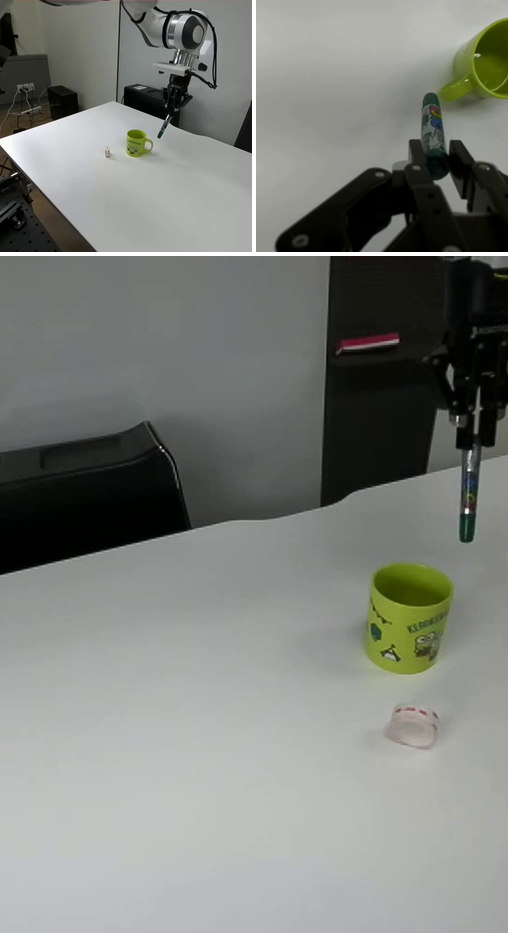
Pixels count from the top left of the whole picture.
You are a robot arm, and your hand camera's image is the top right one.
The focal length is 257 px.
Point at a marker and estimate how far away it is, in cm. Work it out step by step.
Pixel: (433, 127)
Edges: (420, 138), (444, 135)
Size in pixels = sqrt((444 - 420)**2 + (138 - 135)**2) = 24 px
Physical size ~ 1.7 cm
Depth = focal length * physical size / size in pixels = 257 * 1.7 / 24 = 18.2 cm
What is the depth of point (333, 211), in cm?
9.5
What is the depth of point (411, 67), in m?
0.362
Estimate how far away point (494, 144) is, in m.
0.376
